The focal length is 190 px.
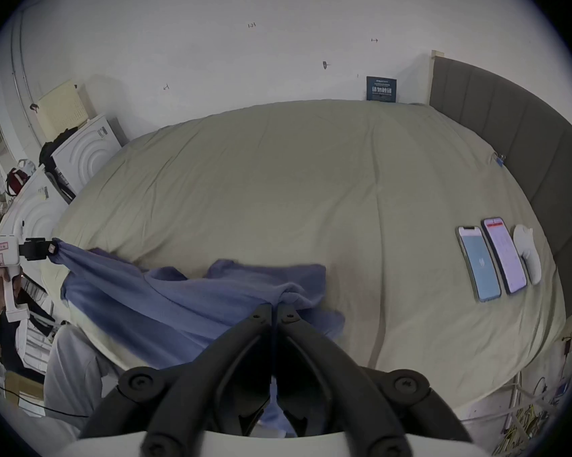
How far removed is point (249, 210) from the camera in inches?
13.81

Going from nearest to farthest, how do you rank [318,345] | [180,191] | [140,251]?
[318,345] → [140,251] → [180,191]

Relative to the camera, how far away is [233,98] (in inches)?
36.45

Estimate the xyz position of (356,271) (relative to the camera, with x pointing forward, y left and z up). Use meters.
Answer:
(0.254, -0.100, -0.060)

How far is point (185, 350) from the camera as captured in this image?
0.642 ft

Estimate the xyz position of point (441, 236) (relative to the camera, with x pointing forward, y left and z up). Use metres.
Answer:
(0.259, -0.267, -0.015)

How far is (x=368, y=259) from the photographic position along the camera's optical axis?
262 mm

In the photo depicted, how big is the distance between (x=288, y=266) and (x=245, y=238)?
90mm

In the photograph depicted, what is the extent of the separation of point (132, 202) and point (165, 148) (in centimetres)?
35.3

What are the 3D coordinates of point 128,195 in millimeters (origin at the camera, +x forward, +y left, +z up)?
(478, 513, 107)

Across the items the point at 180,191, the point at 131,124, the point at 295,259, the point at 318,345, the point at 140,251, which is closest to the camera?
the point at 318,345

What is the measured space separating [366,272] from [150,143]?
1.145 meters

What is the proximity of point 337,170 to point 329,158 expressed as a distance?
0.050 meters

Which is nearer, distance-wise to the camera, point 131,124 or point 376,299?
point 376,299

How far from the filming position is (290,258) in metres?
0.281

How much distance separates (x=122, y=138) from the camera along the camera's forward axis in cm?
111.8

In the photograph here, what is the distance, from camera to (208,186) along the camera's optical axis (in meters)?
0.420

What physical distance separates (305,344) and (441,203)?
390 millimetres

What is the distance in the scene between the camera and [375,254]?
10.39 inches

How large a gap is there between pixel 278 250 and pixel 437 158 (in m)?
0.474

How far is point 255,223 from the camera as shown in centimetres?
33.1

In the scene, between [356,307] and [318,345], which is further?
[356,307]

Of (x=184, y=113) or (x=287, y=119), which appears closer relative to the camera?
(x=287, y=119)
